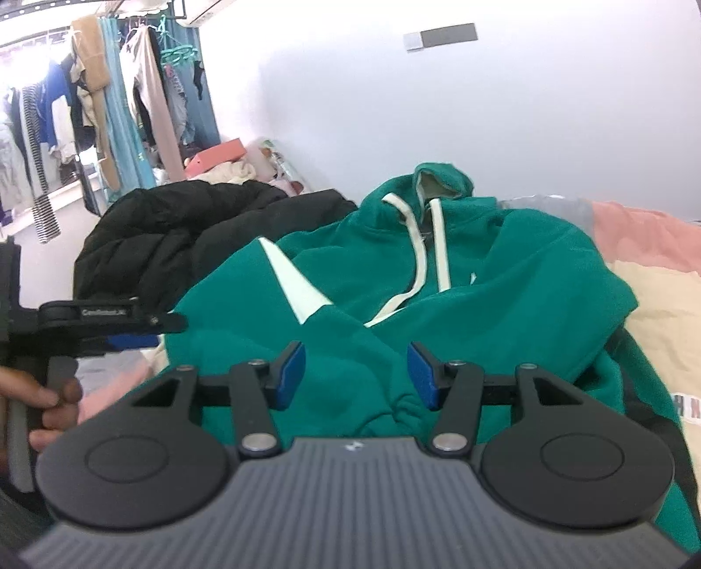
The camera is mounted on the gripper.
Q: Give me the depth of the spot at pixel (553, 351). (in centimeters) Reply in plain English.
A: The image puts the spot at pixel (553, 351) at a depth of 21.2 centimeters.
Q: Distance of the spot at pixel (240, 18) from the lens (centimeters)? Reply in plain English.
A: In camera coordinates, the spot at pixel (240, 18) has a depth of 153.3 centimeters.
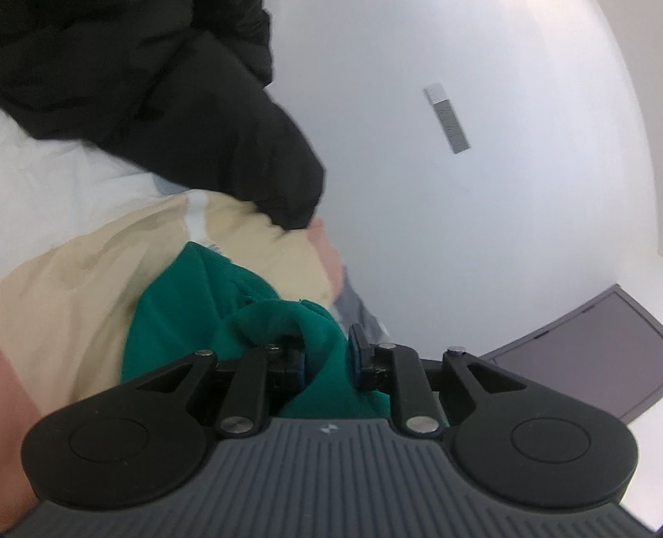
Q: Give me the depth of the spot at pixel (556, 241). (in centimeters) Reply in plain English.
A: The image puts the spot at pixel (556, 241) at a depth of 150.3 centimeters.
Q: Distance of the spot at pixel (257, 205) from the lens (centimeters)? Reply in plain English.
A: In camera coordinates, the spot at pixel (257, 205) has a depth of 34.6 centimeters.
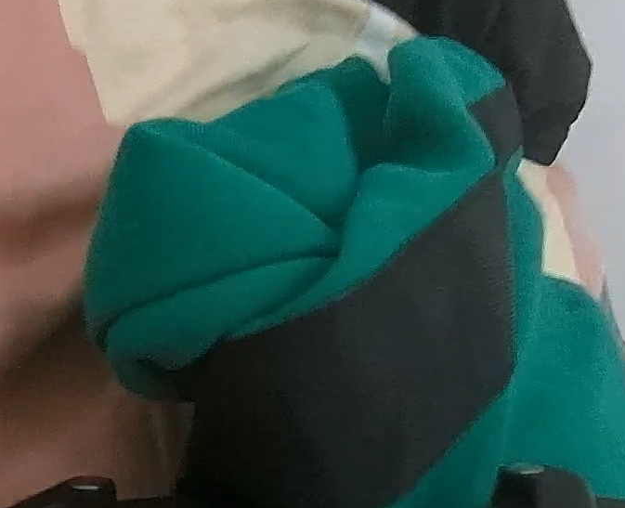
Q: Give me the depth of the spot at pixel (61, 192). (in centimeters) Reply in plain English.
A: The image puts the spot at pixel (61, 192) at a depth of 15.0 centimeters.
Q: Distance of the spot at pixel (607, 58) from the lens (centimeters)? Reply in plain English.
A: In camera coordinates, the spot at pixel (607, 58) has a depth of 143.1 centimeters.
